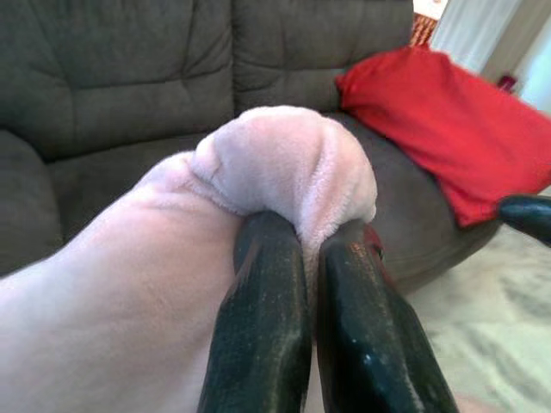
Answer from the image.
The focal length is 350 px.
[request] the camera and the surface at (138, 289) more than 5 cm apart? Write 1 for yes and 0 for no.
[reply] 1
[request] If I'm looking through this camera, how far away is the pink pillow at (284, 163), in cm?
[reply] Roughly 8.9 cm.
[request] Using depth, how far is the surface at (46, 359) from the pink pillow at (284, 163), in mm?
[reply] That's roughly 77 mm.
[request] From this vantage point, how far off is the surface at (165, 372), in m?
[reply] Depth: 0.089 m.
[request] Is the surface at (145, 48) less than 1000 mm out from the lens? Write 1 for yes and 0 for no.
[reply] 1
